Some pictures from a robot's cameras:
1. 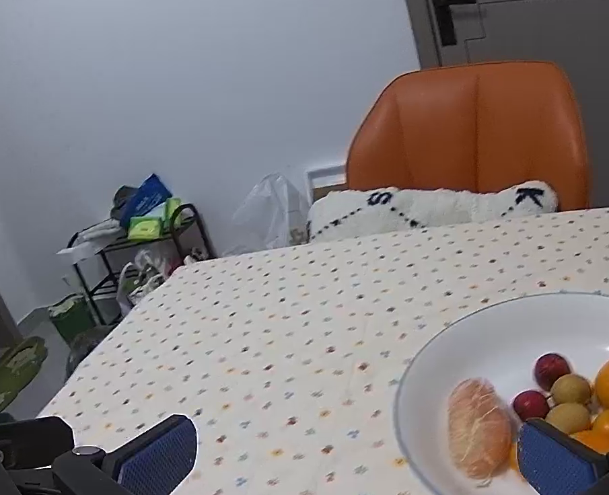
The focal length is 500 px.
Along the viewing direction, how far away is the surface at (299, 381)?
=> 39.4 cm
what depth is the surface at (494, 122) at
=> 82.6 cm
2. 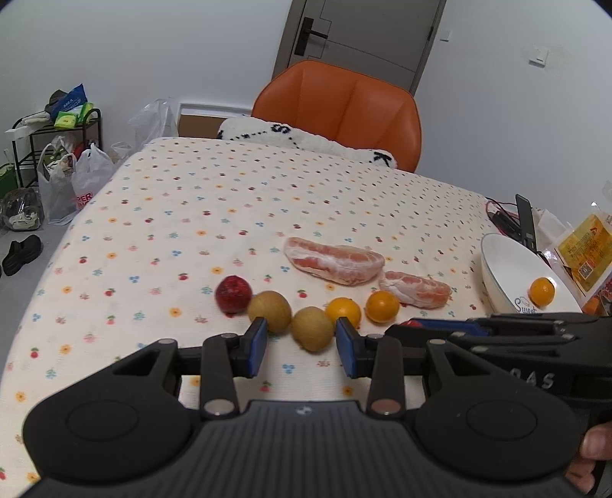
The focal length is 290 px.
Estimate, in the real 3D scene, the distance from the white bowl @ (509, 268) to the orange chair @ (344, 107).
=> 63.8 cm
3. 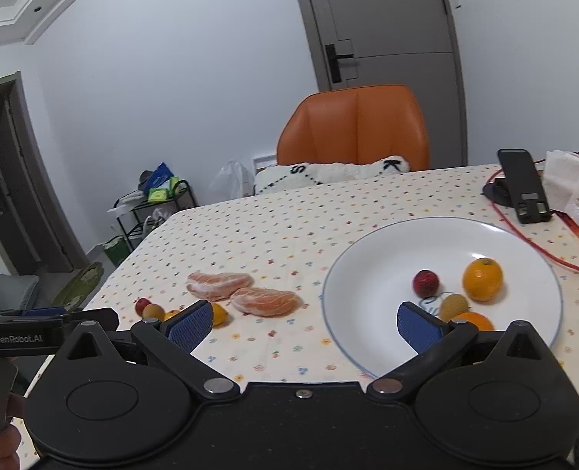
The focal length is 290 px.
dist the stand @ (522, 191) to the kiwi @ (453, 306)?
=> 24.4 cm
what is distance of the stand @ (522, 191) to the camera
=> 29.2 cm
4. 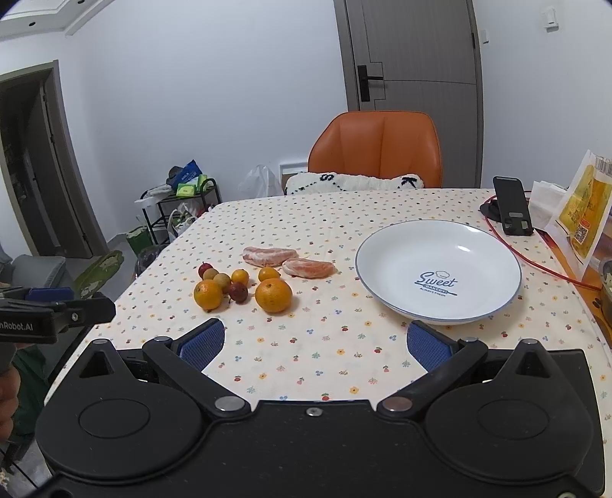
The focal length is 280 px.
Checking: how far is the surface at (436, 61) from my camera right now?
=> 133.6 cm
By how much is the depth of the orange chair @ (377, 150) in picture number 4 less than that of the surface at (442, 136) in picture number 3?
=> 61.1 cm
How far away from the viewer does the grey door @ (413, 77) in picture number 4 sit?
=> 142.3 cm
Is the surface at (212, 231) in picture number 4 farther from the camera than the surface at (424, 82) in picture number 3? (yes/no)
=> No
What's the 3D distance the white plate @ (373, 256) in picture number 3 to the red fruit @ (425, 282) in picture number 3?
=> 6.1 cm
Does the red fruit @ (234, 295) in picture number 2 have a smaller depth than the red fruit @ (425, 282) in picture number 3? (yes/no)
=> Yes
